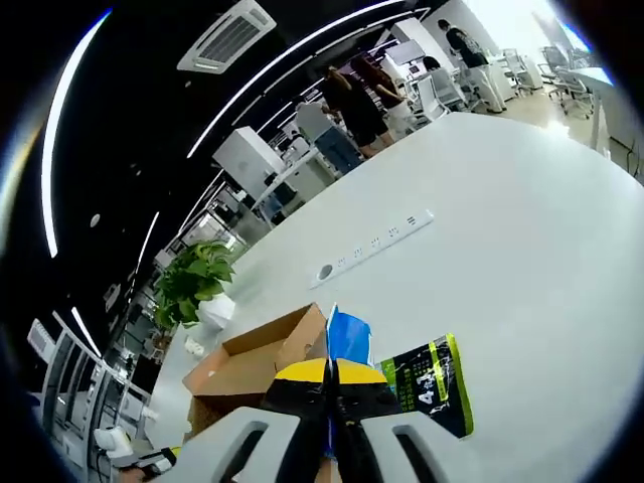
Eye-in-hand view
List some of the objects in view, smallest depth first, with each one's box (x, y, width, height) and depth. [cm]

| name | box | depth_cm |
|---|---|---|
| black and green packet | [376, 333, 97, 105] | 18.1 |
| brown cardboard box | [183, 304, 144, 136] | 30.3 |
| white power strip | [310, 209, 124, 80] | 39.7 |
| green potted plant | [155, 243, 79, 86] | 57.0 |
| white office chair | [418, 75, 32, 48] | 176.8 |

